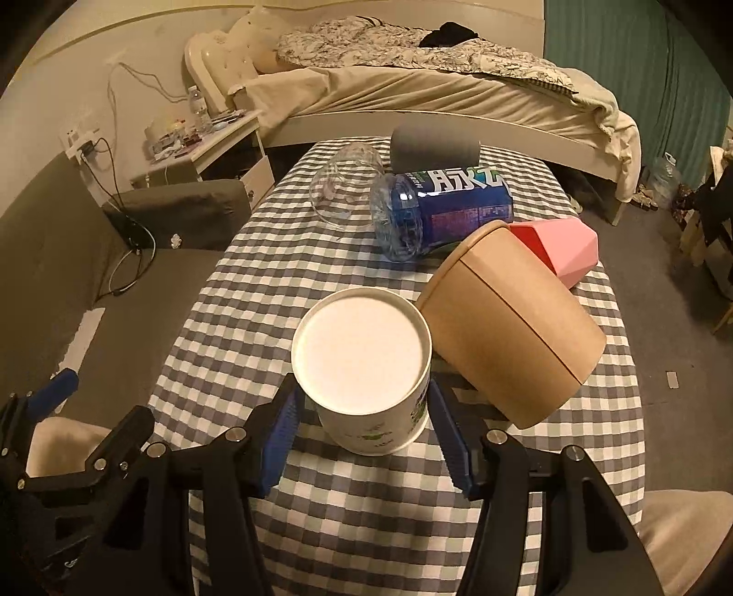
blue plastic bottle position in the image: (x=444, y=211)
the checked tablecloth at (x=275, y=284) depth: 9.2 inches
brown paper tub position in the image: (x=508, y=321)
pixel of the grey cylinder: (x=435, y=146)
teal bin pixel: not in the image
